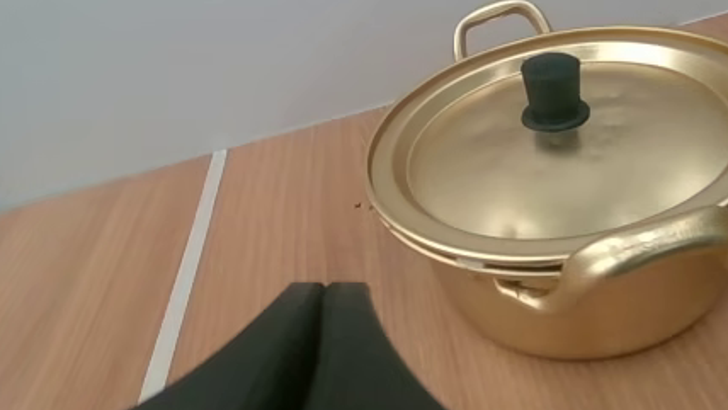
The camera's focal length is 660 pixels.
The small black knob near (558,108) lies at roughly 26.2 cm from the camera.
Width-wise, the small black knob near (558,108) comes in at 2.0 cm.
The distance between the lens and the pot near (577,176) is 24.0 cm.
